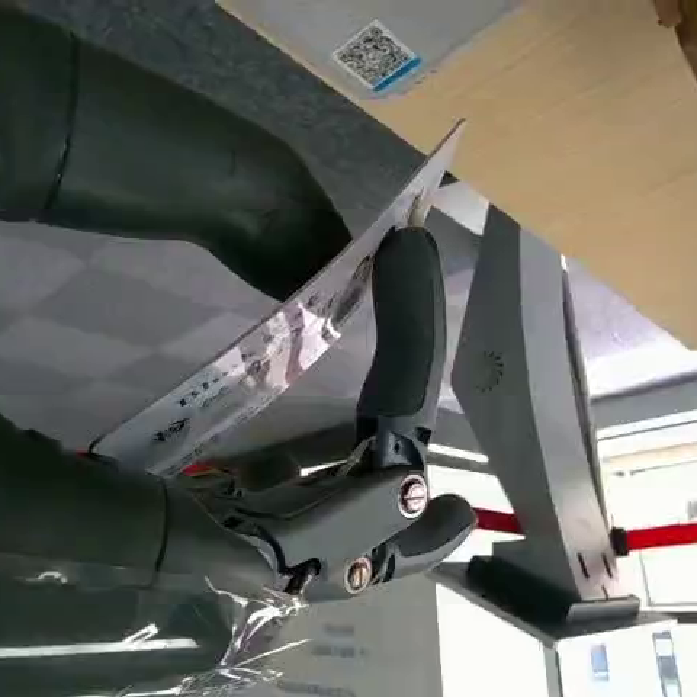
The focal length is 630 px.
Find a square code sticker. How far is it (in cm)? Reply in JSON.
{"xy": [391, 44], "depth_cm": 21.7}
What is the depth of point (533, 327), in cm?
140.3
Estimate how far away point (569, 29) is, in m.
0.249
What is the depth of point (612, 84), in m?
0.278
